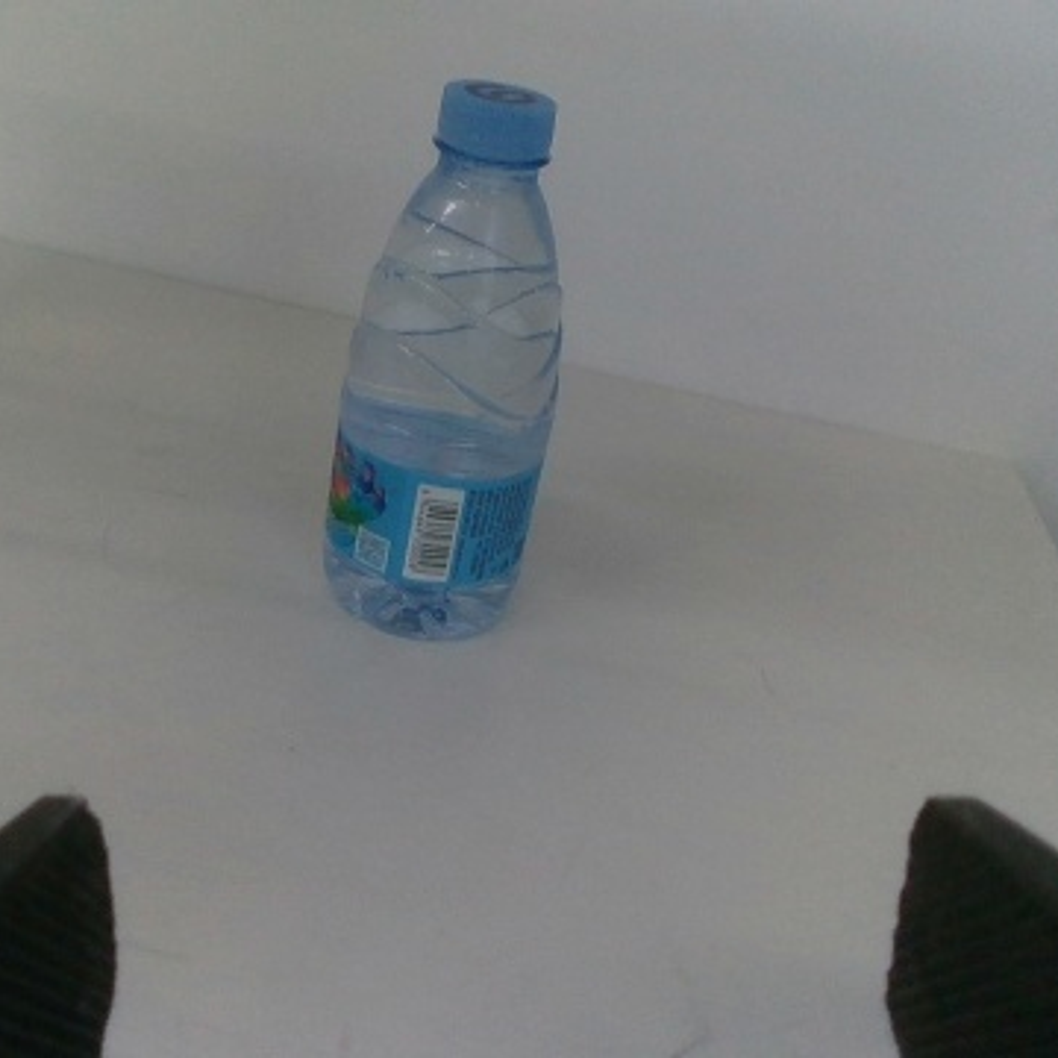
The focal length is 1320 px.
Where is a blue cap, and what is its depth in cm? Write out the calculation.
Pixel: (492, 116)
Opposite edges: (439, 112), (552, 133)
Span in pixels = √((552 - 439)² + (133 - 112)²) = 115 px
True span ≈ 3.1 cm
Distance = focal length × true span / span in pixels = 1320 × 3.1 / 115 = 35.6 cm
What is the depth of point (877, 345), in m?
0.615
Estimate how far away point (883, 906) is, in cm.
35.0
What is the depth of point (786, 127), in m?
0.573
